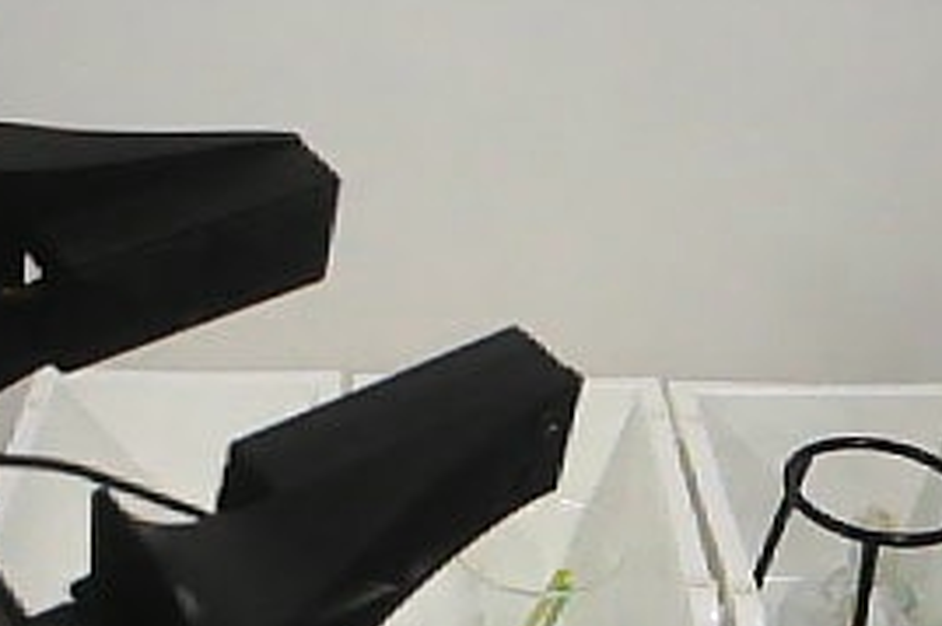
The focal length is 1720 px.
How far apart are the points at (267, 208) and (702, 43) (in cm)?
64.1
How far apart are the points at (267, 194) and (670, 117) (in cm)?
64.6
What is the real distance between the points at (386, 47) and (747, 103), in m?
0.182
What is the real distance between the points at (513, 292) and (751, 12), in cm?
18.9
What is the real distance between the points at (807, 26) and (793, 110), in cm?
4.4
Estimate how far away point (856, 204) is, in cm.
88.1
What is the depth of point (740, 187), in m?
0.879
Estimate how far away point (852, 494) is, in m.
0.867
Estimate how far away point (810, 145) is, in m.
0.871
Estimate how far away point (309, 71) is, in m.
0.861
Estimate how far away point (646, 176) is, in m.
0.878
